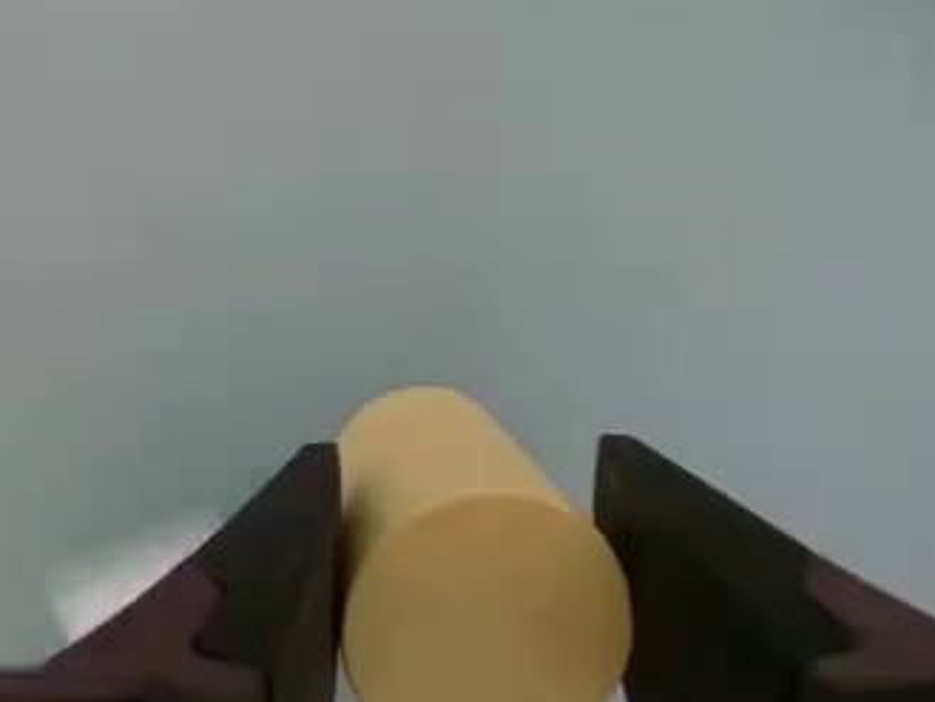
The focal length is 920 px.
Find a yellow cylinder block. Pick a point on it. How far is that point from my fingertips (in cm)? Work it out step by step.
Where the fingertips would meet: at (458, 479), depth ≈ 10.9 cm
Yellow cylinder block: at (458, 569), depth ≈ 8.7 cm
Ahead = object depth − fingertip depth = 8.7 − 10.9 = -2.2 cm
Right of the fingertips ≈ -0.2 cm
Down from the fingertips ≈ 0.5 cm
Total distance = √(ahead² + right² + down²) = √((-2.2)² + (-0.2)² + 0.5²) = 2.3 cm
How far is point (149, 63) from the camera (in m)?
0.17
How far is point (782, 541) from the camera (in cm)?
7.8
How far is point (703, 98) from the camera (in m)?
0.18
